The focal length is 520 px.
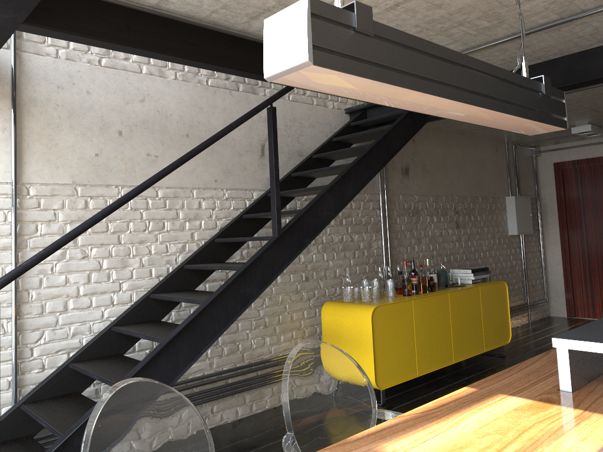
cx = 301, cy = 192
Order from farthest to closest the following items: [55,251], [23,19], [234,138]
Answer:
[234,138], [55,251], [23,19]

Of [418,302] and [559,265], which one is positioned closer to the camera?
[418,302]

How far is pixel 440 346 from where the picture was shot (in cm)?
457

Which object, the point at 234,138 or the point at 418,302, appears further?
the point at 418,302

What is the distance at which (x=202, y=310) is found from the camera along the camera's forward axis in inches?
107

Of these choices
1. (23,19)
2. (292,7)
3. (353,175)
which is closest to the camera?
(292,7)

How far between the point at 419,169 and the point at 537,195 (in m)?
2.86

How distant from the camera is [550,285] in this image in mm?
7584

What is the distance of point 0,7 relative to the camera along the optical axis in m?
1.98

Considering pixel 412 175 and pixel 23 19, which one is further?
pixel 412 175

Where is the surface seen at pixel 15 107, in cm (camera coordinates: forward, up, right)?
(302, 49, -166)

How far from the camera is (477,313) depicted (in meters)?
5.03

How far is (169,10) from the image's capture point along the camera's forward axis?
2.57 meters

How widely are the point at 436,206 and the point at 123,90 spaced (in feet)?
12.1

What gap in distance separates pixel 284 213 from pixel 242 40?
114 centimetres

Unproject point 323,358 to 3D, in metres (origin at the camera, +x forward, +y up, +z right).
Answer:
(1.93, -0.62, 0.08)

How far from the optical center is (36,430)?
9.08 feet

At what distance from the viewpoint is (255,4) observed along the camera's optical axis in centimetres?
255

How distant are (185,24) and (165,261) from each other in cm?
166

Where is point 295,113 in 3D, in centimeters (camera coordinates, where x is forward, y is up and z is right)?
(455, 68, -5)

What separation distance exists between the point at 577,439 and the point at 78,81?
10.5 feet

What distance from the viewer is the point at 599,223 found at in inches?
282

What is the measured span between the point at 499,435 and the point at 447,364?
3276 mm
